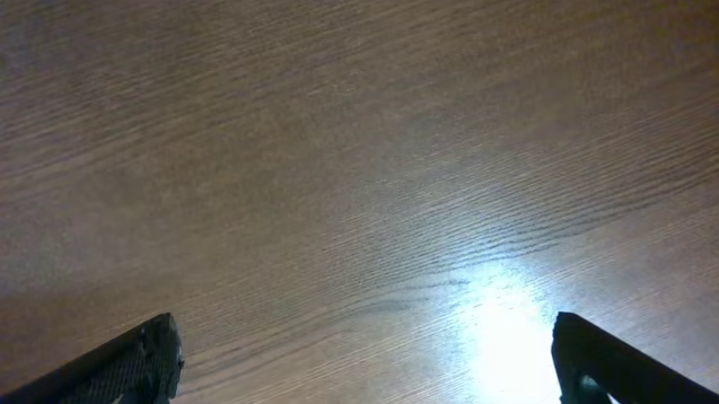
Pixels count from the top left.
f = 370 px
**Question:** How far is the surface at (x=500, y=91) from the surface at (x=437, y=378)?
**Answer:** 9 in

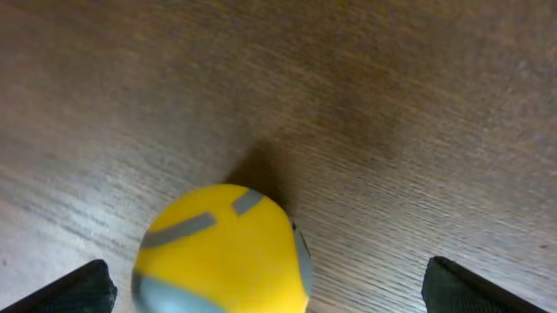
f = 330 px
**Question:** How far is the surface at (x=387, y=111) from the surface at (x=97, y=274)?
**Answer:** 4 in

